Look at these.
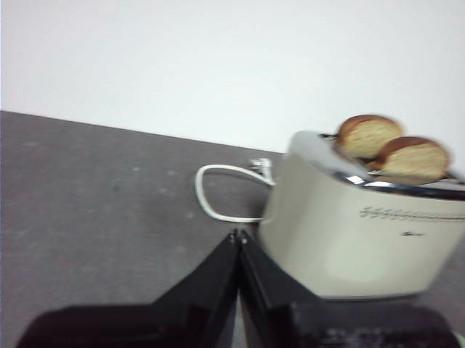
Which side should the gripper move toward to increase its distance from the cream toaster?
left
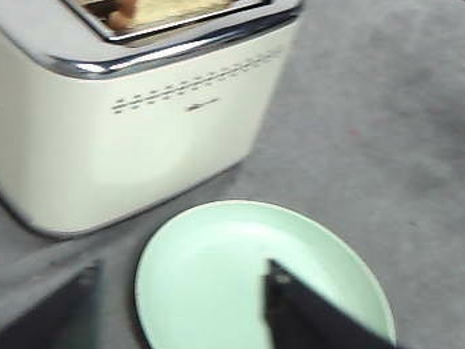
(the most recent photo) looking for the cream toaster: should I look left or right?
left
